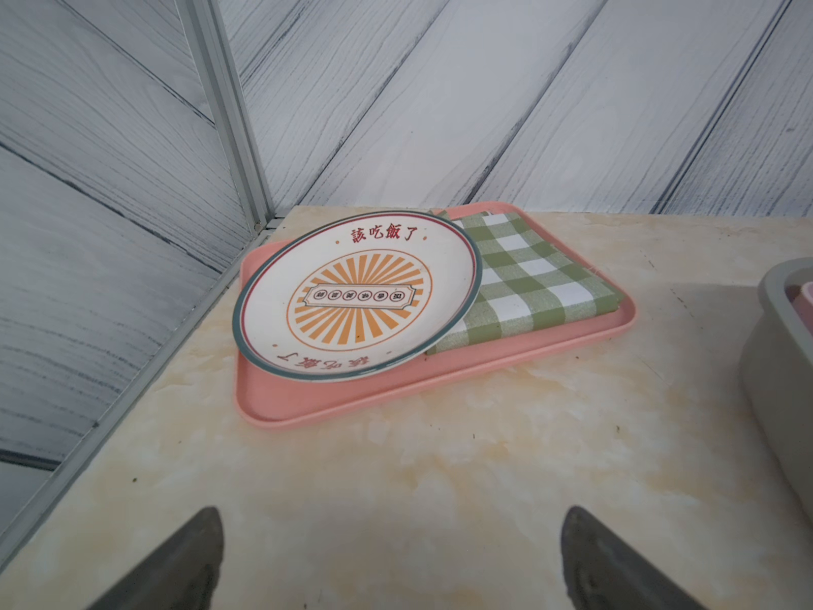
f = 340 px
I'm aiming for the pink tray seen at (276, 403): left or right from here? Reply in plain English.
I'm going with left.

How far does the hand have to reach forward to get level with the pink tray seen at (276, 403) in inches? Reply in plain English.
Something like 4.5 inches.

